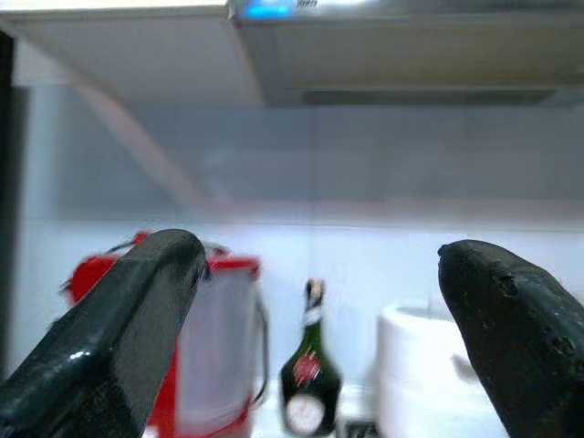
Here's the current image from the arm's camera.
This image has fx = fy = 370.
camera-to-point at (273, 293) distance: 668 mm
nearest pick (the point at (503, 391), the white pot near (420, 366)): the point at (503, 391)
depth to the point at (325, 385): 559 mm
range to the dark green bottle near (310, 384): 554 mm
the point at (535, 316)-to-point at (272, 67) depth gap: 481 mm
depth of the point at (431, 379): 418 mm
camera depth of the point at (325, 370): 569 mm
